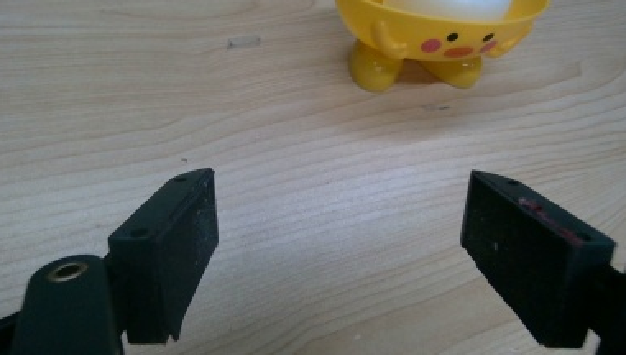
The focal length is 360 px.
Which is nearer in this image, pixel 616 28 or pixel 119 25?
pixel 119 25

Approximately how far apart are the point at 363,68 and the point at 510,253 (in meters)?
0.155

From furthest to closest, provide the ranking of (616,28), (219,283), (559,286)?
(616,28) → (219,283) → (559,286)

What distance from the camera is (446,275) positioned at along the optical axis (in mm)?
165

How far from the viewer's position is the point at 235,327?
0.454ft

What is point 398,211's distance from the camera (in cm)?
17.8

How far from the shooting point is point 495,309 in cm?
16.0

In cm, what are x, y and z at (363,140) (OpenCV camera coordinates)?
(2.8, -2.0, 19.7)

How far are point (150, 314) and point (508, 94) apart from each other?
0.819 ft

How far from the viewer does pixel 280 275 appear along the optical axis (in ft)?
0.497

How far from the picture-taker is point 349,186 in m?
0.180

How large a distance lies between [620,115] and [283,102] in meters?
0.233

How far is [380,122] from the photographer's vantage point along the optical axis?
0.678ft

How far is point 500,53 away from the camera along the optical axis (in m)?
0.204

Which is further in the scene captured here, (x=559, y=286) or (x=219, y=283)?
(x=219, y=283)

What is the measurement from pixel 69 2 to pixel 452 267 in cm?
26.7

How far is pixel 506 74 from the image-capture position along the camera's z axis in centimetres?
25.0

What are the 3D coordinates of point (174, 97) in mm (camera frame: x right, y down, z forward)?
(-74, -43, 190)

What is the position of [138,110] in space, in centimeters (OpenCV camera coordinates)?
(-9.0, -3.4, 18.2)

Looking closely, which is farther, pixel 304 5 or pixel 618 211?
pixel 304 5

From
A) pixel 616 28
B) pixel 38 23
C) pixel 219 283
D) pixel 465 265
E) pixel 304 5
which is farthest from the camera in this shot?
pixel 616 28

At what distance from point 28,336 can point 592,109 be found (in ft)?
1.025

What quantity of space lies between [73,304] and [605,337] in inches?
3.57
